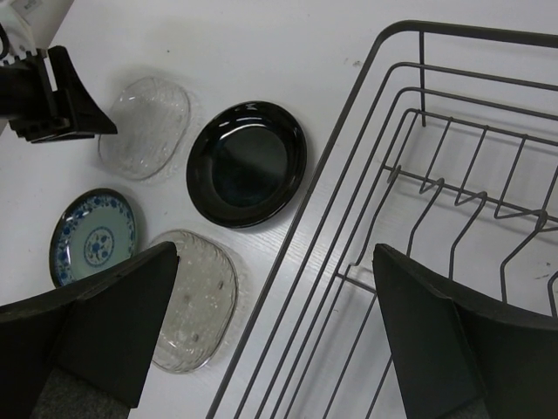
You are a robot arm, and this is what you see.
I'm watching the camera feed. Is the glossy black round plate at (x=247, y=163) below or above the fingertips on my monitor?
Above.

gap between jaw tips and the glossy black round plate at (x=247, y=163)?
259mm.

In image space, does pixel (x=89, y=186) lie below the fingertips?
No.

